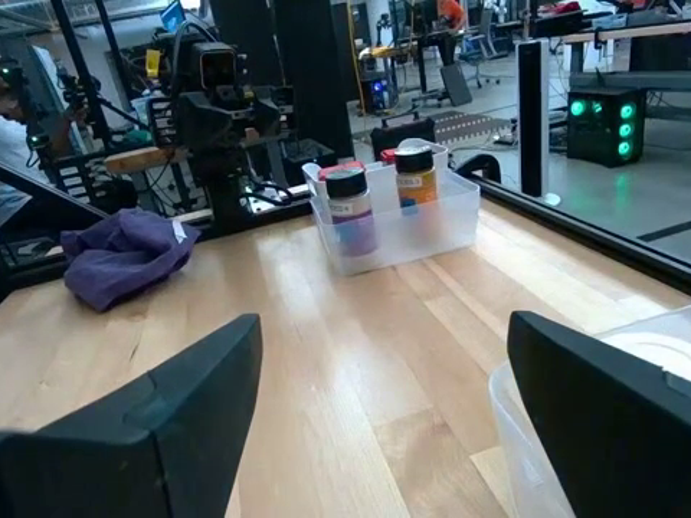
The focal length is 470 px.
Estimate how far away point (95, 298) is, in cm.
56.6
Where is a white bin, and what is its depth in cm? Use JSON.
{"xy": [421, 230], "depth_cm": 53.7}
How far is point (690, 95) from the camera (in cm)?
372.8
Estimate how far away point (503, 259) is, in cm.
51.1
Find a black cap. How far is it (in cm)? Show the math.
Pixel: (344, 182)
Edges: (327, 188), (364, 178)
Apparent size = sqrt((364 - 327)^2 + (188 - 178)^2) = 38 px
Real size: about 4.1 cm
Depth = focal length * real size / apparent size = 470 * 4.1 / 38 = 50.7 cm
